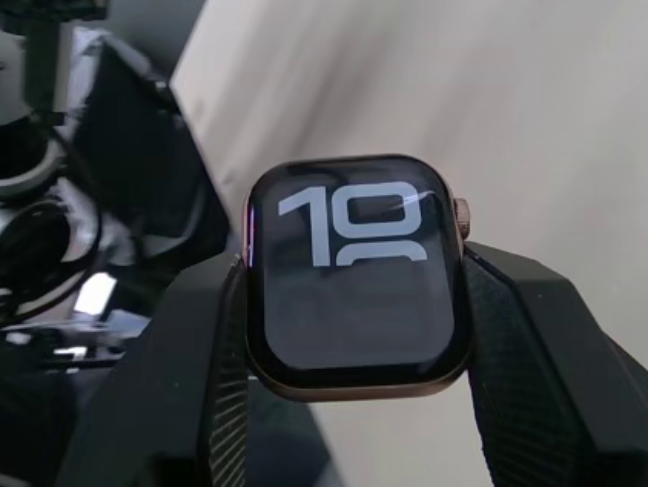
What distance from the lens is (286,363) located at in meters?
0.088

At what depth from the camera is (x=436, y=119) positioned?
24.4 cm

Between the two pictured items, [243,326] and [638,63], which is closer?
[243,326]

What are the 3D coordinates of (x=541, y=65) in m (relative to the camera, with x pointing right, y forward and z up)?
(0.073, 0.203, 0.060)

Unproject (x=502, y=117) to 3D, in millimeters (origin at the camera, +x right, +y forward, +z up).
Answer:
(63, 212, 44)

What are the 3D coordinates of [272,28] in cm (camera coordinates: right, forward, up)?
(-3.9, 45.0, 16.5)

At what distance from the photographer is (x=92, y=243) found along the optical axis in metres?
0.409

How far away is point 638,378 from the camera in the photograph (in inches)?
2.62

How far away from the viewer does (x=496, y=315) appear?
84 mm

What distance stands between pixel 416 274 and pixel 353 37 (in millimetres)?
267

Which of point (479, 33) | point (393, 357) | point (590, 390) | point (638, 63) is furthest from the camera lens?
point (479, 33)

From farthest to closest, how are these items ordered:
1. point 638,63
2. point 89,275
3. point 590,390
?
point 89,275
point 638,63
point 590,390

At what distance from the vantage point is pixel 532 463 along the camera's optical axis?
0.072 metres

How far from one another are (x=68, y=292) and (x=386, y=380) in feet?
1.164

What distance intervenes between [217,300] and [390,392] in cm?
2.8

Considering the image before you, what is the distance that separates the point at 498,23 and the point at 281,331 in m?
0.184

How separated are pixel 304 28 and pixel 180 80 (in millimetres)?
308

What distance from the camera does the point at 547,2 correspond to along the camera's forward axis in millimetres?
210

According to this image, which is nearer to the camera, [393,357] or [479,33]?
[393,357]

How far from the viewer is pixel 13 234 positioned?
357 mm

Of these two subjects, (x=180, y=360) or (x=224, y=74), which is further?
(x=224, y=74)

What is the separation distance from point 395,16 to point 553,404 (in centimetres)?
26.5

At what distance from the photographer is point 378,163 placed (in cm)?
10.5
